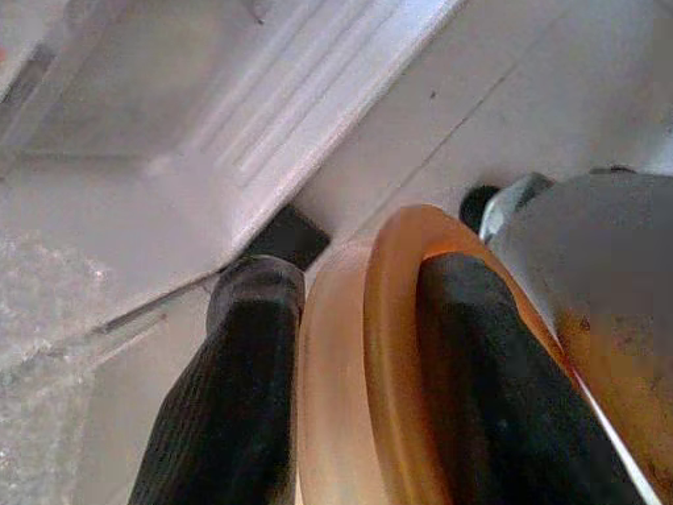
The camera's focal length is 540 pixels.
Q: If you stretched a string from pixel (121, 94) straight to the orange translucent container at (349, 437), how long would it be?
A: 43.1 cm
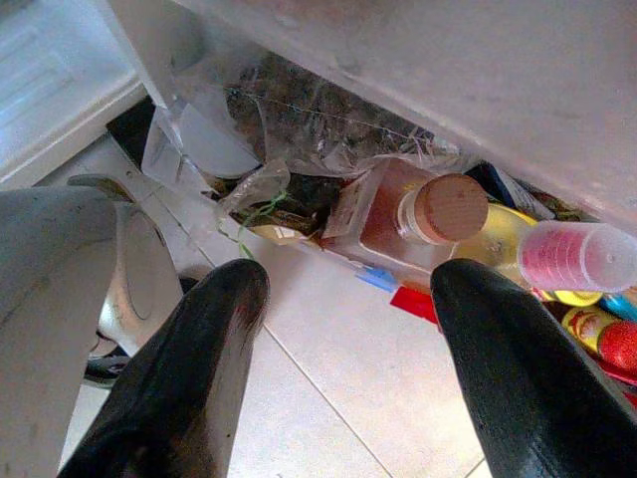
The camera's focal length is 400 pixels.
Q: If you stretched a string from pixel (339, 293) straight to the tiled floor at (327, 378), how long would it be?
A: 13.4 cm
